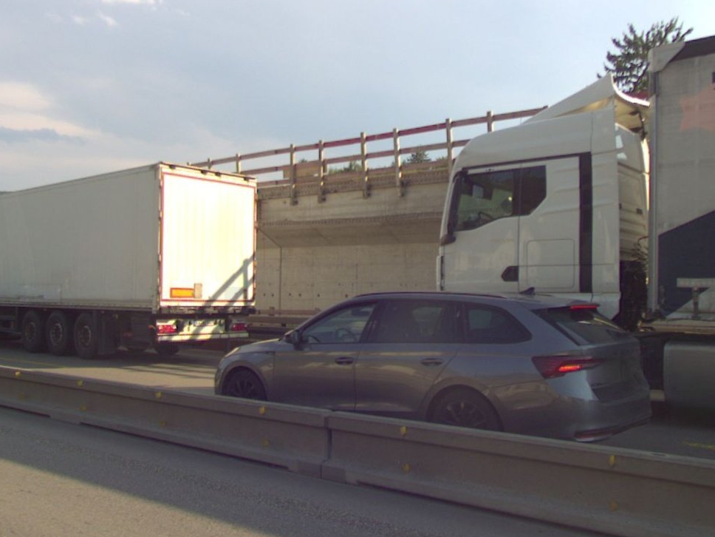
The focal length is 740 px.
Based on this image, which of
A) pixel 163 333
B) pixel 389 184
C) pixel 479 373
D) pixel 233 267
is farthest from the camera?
pixel 389 184

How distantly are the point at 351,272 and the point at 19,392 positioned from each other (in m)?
13.1

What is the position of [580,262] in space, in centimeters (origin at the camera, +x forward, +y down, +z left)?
(861, -7, -258)

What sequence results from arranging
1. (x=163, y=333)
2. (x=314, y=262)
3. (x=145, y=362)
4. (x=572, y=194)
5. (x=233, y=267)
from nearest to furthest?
(x=572, y=194)
(x=163, y=333)
(x=233, y=267)
(x=145, y=362)
(x=314, y=262)

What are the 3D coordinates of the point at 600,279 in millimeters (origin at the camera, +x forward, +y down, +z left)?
(8464, 118, -2765)

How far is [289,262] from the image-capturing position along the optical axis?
22980 mm

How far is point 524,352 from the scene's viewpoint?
574cm

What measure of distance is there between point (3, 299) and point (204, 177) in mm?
7479

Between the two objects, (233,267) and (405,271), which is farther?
(405,271)

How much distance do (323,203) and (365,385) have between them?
14.4 m

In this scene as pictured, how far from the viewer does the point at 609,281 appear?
840cm

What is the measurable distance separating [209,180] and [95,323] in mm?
4084

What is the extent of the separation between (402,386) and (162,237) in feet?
29.7

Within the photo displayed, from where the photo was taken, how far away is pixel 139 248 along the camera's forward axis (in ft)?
48.4

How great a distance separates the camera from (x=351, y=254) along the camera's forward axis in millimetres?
21408

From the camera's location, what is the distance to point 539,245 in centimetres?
894

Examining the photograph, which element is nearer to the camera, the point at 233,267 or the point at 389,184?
the point at 233,267

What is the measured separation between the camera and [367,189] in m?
19.5

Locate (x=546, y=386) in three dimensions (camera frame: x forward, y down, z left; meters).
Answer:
(5.52, 0.85, -1.41)

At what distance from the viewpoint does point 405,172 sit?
18.7 metres

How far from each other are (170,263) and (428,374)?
892cm

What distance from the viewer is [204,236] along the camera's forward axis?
48.4 feet

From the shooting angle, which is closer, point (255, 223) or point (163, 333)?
point (163, 333)
